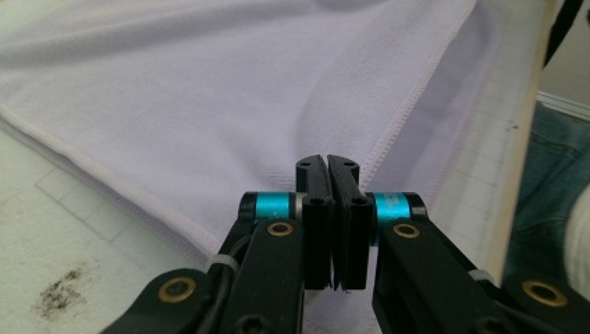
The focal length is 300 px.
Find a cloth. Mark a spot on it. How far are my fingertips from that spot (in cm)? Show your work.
Where the fingertips would meet: pixel (320, 187), depth ≈ 11.4 cm
Cloth: pixel (182, 93), depth ≈ 22.2 cm
Forward = object depth - fingertip depth = 22.2 - 11.4 = 10.8 cm
Right of the fingertips ≈ -9.2 cm
Down from the fingertips ≈ -6.1 cm
Distance = √(forward² + right² + down²) = √(10.8² + (-9.2)² + (-6.1)²) = 15.4 cm
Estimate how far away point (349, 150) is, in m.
0.172
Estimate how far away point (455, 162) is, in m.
0.184
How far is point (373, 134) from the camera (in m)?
0.179
